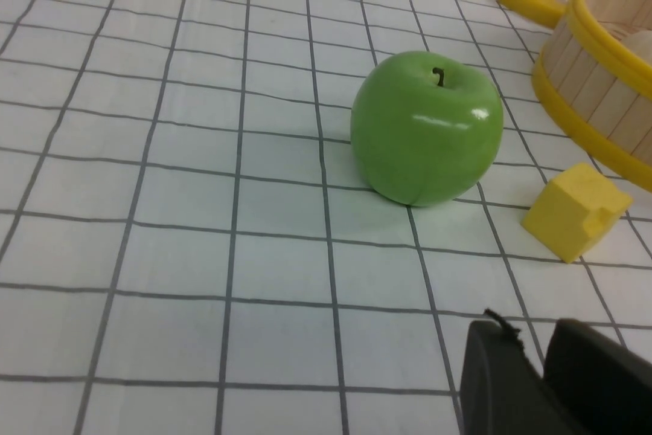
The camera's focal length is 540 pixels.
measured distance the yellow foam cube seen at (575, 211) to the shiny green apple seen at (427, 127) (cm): 9
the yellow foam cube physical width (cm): 4
